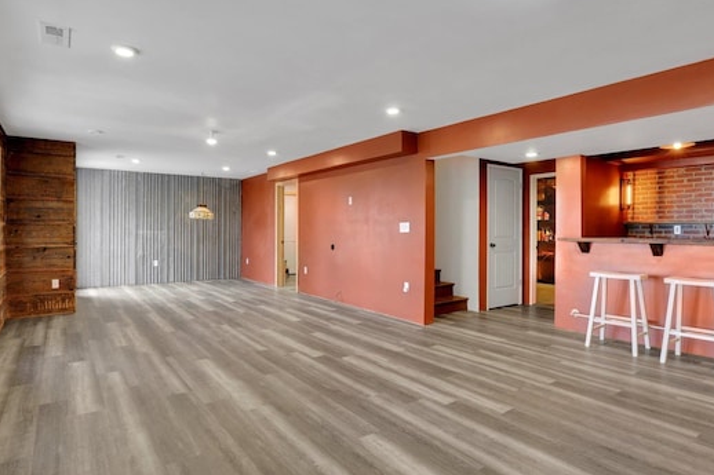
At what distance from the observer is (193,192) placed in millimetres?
9591

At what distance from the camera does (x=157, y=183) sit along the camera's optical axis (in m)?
9.18

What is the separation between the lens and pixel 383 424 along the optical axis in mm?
2689

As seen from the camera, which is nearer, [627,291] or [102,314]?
[627,291]

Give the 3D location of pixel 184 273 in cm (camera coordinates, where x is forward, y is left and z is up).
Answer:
(951, 387, -79)

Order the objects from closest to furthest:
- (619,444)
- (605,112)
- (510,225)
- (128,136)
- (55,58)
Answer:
(619,444) → (55,58) → (605,112) → (128,136) → (510,225)

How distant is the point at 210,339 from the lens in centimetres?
464

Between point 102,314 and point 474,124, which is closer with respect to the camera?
point 474,124

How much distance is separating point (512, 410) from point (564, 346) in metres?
1.91

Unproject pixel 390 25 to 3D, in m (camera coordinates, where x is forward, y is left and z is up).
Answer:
(2.42, -0.19, 1.23)

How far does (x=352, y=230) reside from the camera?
6.63 m

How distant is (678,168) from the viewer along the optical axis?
19.2 ft

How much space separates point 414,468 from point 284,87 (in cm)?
289

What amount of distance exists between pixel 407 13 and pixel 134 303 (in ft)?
20.7

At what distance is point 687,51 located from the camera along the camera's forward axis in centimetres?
278

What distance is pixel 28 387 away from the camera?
3.24m

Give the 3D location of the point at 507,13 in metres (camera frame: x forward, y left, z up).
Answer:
(2.28, -0.82, 1.22)

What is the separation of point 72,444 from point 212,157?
5385mm

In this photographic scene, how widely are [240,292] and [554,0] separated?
22.9ft

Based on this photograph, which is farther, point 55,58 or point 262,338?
point 262,338

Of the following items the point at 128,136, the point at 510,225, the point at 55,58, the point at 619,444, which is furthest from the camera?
the point at 510,225

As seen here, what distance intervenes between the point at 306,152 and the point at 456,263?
2889 mm

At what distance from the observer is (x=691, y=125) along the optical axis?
356 cm
